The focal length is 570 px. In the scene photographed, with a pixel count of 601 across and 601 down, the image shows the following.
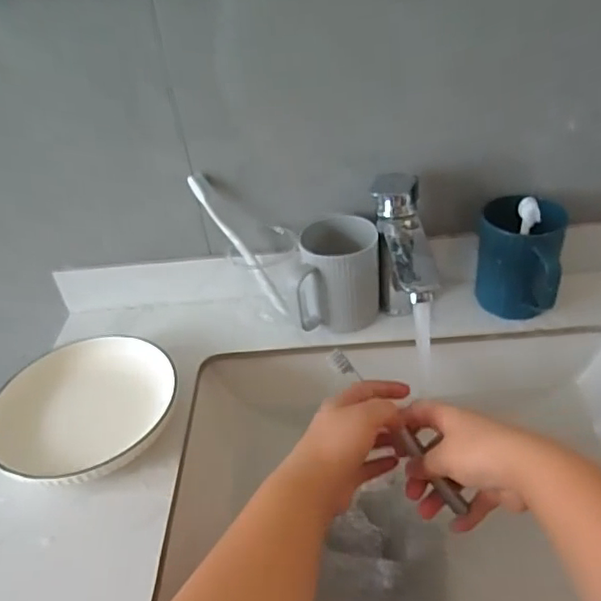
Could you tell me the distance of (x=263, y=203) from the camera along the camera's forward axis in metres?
0.637

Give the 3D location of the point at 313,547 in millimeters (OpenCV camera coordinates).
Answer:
(9, 173, 400)

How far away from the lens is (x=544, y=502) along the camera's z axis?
386 millimetres

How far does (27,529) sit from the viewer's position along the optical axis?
47.6cm

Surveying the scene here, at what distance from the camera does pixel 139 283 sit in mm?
706

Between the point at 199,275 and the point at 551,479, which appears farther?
the point at 199,275

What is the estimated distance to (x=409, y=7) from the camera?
63.2 cm

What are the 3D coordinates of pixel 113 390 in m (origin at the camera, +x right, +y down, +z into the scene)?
(-0.214, 0.103, 0.656)

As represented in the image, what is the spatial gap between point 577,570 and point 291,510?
0.187 m

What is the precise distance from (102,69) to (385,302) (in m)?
0.377

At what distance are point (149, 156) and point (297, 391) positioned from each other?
1.024ft

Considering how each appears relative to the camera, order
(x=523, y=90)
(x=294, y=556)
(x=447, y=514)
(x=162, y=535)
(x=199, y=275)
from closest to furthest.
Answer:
(x=294, y=556), (x=162, y=535), (x=447, y=514), (x=523, y=90), (x=199, y=275)

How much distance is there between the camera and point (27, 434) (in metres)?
0.565

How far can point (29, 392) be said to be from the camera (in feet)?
1.869

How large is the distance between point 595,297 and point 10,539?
25.36 inches

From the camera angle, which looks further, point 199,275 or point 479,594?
point 199,275

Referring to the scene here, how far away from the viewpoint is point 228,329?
0.652 m

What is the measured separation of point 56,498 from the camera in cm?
49.0

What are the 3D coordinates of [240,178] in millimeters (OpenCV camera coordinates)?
(-67, -135, 633)

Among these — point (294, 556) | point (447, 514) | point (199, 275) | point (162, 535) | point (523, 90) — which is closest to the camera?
point (294, 556)

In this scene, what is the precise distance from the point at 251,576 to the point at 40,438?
1.072 ft

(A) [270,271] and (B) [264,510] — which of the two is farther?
(A) [270,271]

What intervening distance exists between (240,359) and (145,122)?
0.272 meters
